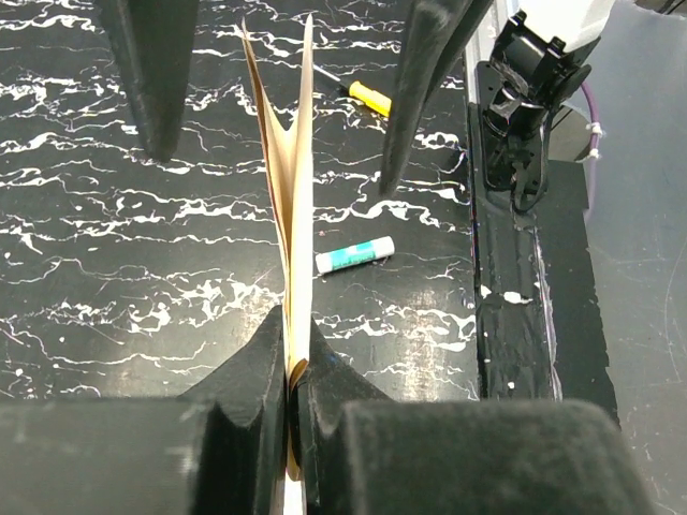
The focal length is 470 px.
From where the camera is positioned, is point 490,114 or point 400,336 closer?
point 400,336

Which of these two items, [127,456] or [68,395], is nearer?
[127,456]

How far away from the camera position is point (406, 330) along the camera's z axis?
18.54 inches

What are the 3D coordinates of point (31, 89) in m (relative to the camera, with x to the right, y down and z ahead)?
(-0.415, -0.224, 0.577)

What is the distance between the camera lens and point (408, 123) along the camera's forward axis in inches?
4.99

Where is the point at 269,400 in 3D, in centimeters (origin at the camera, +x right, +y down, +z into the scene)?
(-1.3, 2.5, 7.9)

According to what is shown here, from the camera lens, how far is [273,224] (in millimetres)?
513

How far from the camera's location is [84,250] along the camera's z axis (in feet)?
1.583

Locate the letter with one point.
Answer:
(290, 182)

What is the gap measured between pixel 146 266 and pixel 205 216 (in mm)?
85

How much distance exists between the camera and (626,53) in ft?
2.176

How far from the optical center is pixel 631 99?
62.6 centimetres

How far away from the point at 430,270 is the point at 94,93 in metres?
0.483

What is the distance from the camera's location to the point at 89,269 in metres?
0.474

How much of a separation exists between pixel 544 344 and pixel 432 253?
0.465 feet

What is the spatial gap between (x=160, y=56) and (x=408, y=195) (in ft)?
1.401

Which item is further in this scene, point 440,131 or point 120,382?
point 440,131

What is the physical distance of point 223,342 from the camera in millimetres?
451
